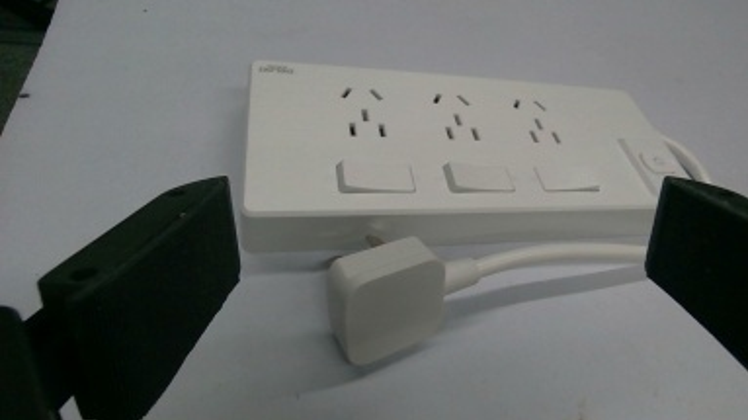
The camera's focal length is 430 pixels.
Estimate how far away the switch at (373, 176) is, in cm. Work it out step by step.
Real span ≈ 2.9 cm
Edges: (338, 176), (411, 176)
Span in the image = 411 - 338 = 73 px
Depth = focal length · real span / span in the image = 430 · 2.9 / 73 = 17.1 cm
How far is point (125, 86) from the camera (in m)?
0.20
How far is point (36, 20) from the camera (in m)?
1.20
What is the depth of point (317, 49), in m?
0.25
